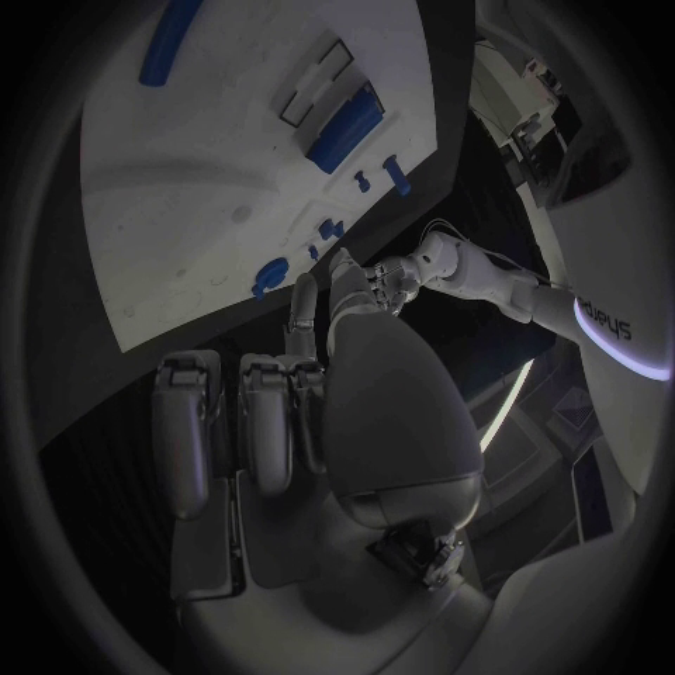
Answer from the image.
Question: the camera and the spot at (341, 128) more than 5 cm apart? Return a boolean.
Answer: true

Question: Camera distance of the spot at (272, 229)?
Answer: 21.1 cm

Question: What's the range from the camera to the spot at (231, 227)?
Answer: 14.5 cm

Question: What's the z-distance of the spot at (206, 201) from the camera?
Answer: 10.4 cm

Question: Distance, the spot at (204, 190) to the spot at (196, 304)?
Answer: 17.4 cm

Question: hey which is further back, the spot at (284, 217) or the spot at (204, 190)
Answer: the spot at (284, 217)

Question: Check whether the distance from the camera to the spot at (196, 304) is below 14 cm. Return a boolean.
Answer: false

Question: Between the spot at (206, 201) and the spot at (272, 229), how far is it?
Answer: 11.1 cm

